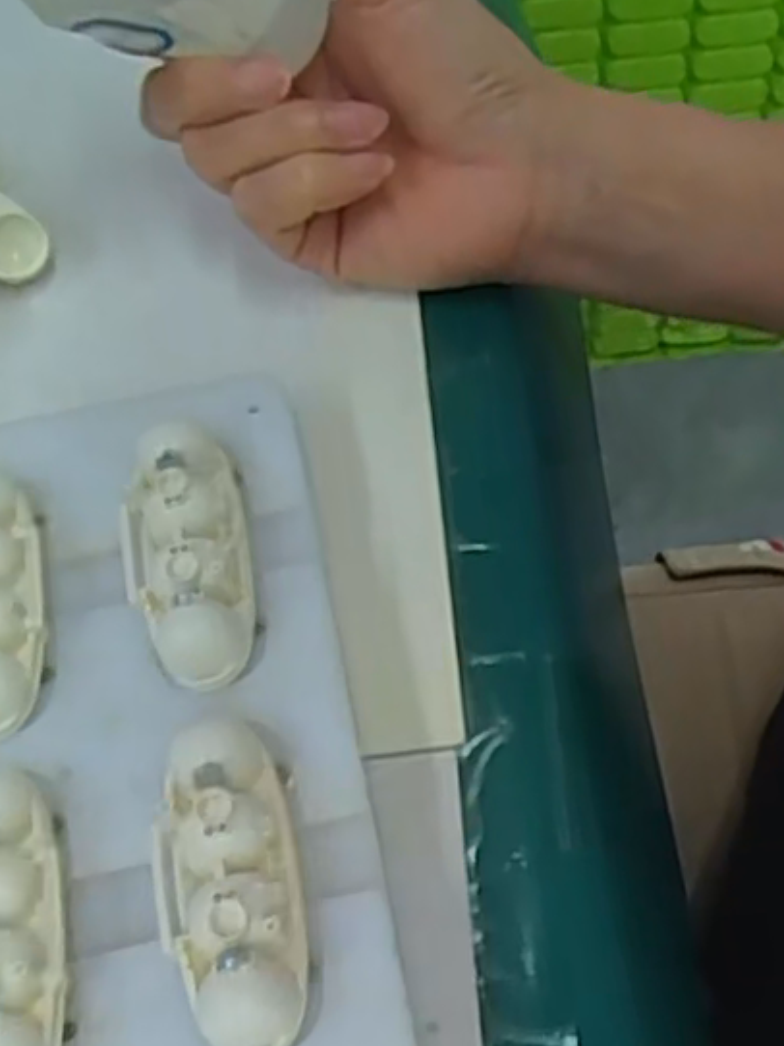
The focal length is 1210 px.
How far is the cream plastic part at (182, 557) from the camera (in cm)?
26.4
